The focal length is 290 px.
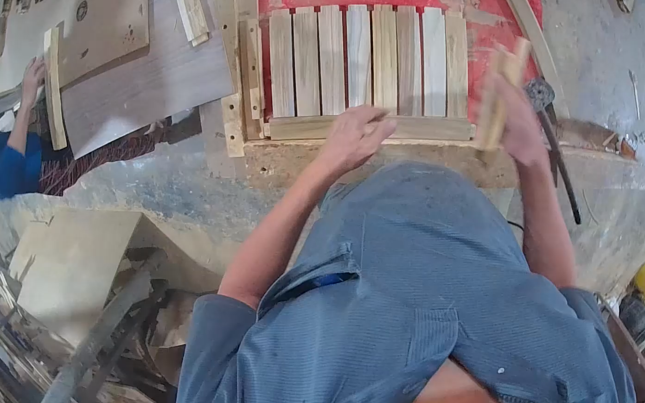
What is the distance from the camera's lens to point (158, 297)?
1758 mm

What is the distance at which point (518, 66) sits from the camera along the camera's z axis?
30.0 centimetres

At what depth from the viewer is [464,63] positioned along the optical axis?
0.47 metres

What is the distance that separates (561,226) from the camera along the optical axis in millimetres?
317

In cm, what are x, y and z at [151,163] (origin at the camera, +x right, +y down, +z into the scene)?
(-103.6, -22.0, 149.2)

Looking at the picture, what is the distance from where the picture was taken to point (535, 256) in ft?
1.10

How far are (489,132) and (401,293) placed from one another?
1.006 ft

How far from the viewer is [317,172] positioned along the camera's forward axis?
41.8 centimetres

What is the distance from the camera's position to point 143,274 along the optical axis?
153.6 cm

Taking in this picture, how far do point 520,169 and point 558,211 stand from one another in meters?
0.09

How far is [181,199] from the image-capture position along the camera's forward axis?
156.5cm

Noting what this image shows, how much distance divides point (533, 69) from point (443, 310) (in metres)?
0.58

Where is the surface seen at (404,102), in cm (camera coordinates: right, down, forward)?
(16.2, -19.6, 52.9)

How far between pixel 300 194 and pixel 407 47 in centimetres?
35.3

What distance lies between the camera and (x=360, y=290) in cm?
21.9

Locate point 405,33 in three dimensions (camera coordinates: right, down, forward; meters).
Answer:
(0.159, -0.325, 0.467)
